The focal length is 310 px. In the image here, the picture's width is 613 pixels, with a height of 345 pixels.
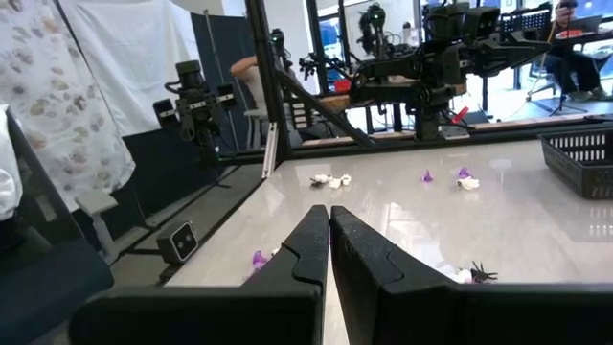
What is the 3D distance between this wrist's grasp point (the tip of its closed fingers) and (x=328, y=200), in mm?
412

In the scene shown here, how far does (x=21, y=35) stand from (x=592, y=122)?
203.9cm

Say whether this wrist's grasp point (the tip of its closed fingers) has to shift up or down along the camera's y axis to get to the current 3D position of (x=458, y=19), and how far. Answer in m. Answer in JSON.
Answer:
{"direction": "up", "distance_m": 0.279}

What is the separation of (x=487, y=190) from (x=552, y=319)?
493 millimetres

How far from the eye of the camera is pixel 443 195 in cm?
47.1

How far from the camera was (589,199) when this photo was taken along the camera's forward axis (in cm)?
39.9

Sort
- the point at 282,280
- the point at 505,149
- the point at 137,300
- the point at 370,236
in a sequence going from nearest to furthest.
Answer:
the point at 137,300, the point at 282,280, the point at 370,236, the point at 505,149

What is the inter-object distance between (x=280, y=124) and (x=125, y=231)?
5.953 feet

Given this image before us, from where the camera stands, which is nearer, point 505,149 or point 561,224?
point 561,224

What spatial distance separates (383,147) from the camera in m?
0.729

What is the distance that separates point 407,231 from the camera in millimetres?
400

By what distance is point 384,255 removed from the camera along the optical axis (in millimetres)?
71

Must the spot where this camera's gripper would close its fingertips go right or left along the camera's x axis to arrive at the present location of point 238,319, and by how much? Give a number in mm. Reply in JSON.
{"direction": "left", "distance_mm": 18}

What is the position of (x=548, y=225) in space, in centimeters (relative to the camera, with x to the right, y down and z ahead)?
(28.3, 6.3, 36.1)

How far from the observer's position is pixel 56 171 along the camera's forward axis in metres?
1.435

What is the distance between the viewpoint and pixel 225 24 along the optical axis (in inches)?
133.38

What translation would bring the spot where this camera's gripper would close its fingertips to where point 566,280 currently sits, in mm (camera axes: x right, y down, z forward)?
(230, 82, 176)

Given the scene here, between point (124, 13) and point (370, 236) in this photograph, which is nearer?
point (370, 236)

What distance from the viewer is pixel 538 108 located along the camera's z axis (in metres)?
3.089

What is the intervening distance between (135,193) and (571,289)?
2496mm

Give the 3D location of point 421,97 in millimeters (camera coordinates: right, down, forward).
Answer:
(242, -154, 649)

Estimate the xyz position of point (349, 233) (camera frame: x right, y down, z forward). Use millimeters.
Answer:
(12, 17, 84)

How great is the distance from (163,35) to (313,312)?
9.704 ft

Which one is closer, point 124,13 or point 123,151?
point 123,151

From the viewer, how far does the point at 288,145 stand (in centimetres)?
79.2

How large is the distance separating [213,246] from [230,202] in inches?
8.22

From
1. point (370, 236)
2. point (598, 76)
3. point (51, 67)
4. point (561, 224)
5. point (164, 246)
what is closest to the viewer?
point (370, 236)
